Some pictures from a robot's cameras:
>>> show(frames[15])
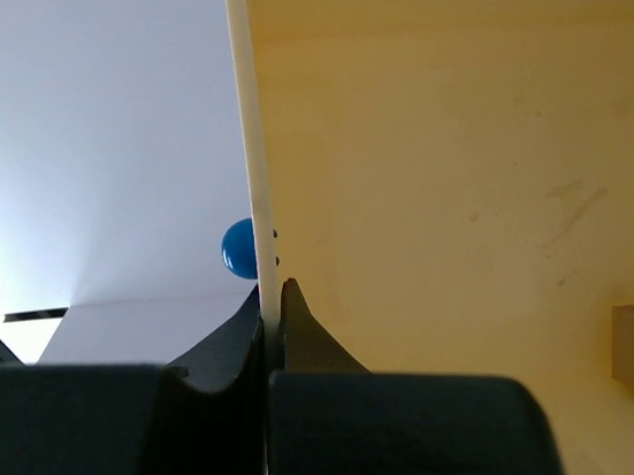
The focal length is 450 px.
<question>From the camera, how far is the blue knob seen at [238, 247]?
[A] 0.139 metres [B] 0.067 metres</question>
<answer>A</answer>
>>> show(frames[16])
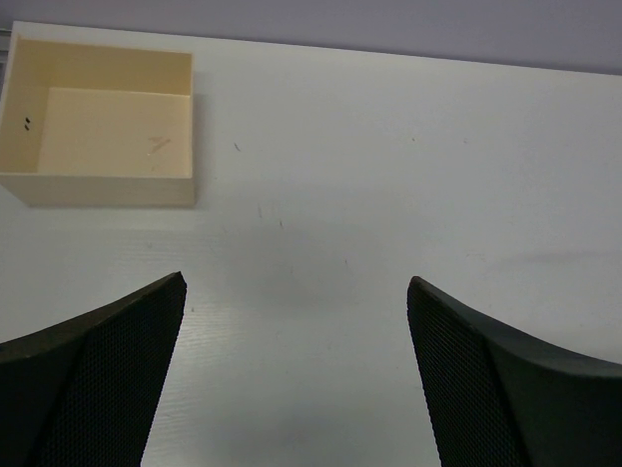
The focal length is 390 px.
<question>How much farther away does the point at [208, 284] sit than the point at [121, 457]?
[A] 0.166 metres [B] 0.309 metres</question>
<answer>B</answer>
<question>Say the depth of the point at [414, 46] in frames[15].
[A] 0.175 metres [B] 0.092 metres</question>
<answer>A</answer>
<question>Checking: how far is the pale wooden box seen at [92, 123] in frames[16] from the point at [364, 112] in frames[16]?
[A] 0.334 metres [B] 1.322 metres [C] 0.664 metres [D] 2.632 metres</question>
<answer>A</answer>
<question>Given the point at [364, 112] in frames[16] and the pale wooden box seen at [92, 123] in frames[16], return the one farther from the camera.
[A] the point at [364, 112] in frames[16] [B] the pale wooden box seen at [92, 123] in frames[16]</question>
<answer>A</answer>
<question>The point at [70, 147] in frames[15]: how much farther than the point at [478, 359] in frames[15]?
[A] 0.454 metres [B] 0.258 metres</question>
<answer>A</answer>
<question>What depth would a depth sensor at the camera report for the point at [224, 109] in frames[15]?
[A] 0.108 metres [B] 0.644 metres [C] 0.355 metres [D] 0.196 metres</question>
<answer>B</answer>
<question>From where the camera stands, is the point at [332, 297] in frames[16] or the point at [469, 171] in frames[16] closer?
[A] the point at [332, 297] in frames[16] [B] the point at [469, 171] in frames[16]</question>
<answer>A</answer>
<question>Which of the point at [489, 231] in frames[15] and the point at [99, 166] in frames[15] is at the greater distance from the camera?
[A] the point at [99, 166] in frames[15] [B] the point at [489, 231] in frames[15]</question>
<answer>A</answer>
